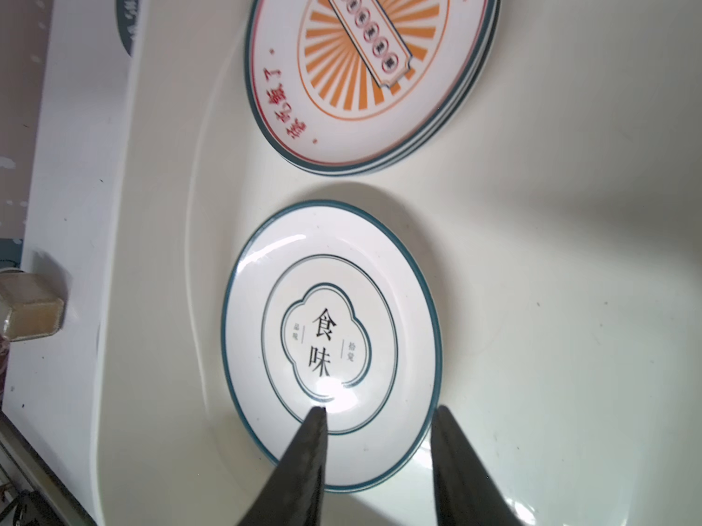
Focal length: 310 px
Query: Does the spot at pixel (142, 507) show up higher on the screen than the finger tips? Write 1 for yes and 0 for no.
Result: 0
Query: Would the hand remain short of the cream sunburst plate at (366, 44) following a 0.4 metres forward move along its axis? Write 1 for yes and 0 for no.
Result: 0
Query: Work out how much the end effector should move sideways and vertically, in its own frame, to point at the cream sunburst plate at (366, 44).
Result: left 0.009 metres and up 0.105 metres
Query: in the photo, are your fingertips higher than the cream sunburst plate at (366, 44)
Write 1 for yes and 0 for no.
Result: 0
